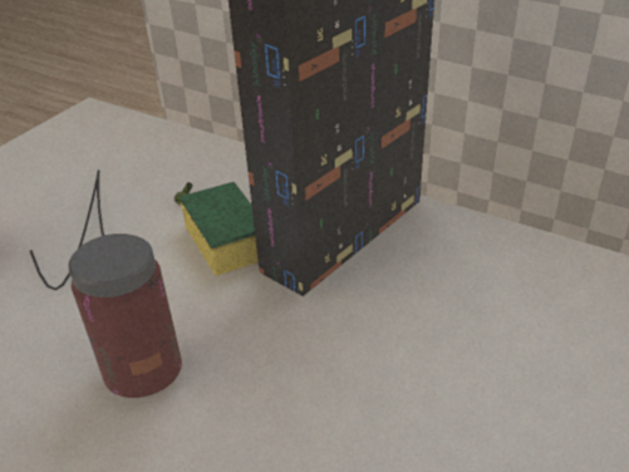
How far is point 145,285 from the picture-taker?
0.52 metres

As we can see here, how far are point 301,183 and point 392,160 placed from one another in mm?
138

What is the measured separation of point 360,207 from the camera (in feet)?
2.23

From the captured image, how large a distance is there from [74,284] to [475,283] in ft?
1.18

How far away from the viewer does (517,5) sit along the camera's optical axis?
756 mm

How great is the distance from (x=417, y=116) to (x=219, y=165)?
26.5cm

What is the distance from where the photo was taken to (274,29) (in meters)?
0.51

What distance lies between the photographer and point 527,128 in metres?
0.83

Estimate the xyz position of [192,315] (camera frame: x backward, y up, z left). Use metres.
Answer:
(-0.647, -0.072, 0.109)

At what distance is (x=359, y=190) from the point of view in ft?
2.18

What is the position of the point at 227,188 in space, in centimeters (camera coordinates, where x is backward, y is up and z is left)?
(-73.5, 4.8, 8.8)

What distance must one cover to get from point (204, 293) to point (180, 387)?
4.45 inches

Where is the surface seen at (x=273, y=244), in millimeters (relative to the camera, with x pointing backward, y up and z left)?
(-649, -8, 37)

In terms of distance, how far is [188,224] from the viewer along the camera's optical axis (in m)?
0.73

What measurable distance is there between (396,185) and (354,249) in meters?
0.08

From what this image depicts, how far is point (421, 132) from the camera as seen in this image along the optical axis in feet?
2.35

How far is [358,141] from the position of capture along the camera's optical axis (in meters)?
0.63
